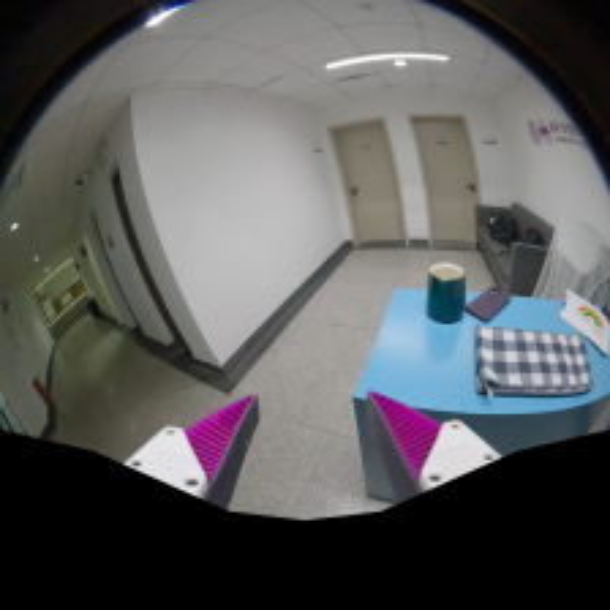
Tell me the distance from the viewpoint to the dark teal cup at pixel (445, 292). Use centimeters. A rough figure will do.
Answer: Depth: 47 cm.
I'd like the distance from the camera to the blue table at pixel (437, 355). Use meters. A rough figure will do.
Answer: That's 0.43 m.
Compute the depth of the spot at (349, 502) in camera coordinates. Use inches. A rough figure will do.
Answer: It's about 32 in away.
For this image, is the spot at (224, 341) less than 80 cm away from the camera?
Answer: No
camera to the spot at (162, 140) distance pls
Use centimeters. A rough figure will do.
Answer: Looks like 114 cm.
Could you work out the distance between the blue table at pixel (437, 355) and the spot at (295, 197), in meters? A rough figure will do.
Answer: Just about 2.66 m.
